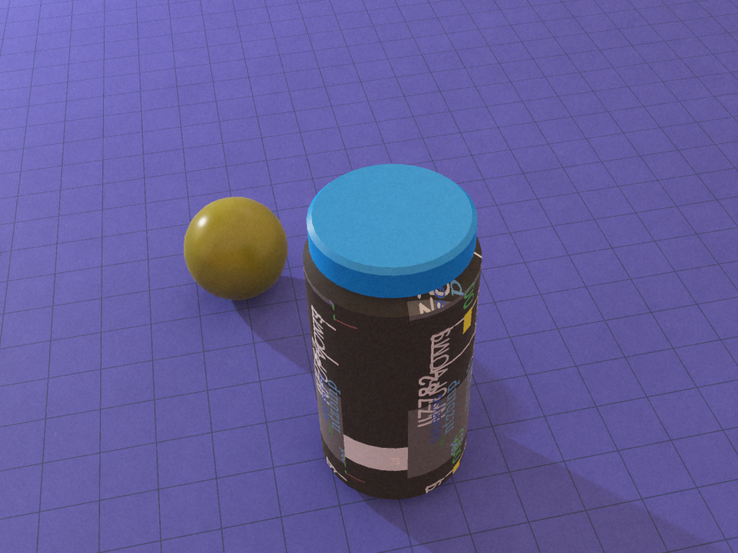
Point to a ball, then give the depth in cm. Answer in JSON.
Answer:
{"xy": [236, 248], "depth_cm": 46.2}

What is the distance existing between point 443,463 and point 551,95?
1.126 ft

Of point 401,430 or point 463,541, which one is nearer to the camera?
point 401,430

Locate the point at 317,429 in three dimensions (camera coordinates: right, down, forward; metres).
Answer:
(-0.025, 0.075, 0.435)

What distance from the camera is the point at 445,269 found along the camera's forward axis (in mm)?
313

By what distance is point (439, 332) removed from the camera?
32.9cm

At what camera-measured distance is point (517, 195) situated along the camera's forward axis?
1.844ft

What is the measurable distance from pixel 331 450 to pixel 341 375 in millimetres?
62

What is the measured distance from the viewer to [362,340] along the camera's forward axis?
0.328 metres

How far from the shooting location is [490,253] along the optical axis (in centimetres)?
52.4

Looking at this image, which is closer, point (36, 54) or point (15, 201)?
point (15, 201)

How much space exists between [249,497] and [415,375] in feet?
0.387

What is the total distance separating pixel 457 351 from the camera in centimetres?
34.6

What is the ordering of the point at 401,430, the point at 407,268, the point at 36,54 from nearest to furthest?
the point at 407,268 < the point at 401,430 < the point at 36,54

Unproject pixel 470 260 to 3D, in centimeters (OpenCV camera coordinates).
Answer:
(3.7, -0.6, 32.6)

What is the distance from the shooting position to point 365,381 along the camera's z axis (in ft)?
1.131

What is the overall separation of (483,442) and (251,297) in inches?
5.87

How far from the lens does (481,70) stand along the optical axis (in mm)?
670
